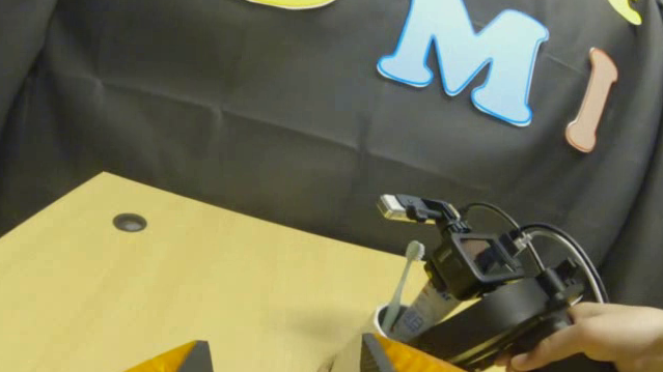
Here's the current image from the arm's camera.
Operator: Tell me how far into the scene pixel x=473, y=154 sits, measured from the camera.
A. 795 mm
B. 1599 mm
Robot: A
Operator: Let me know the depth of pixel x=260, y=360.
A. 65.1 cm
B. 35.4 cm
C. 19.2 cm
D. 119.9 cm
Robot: B
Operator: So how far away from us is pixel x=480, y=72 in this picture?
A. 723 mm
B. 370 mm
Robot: A
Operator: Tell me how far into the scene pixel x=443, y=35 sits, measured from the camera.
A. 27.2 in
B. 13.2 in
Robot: A
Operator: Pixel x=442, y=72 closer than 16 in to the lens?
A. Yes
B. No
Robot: B
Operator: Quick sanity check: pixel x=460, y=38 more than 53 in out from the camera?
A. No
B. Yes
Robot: A
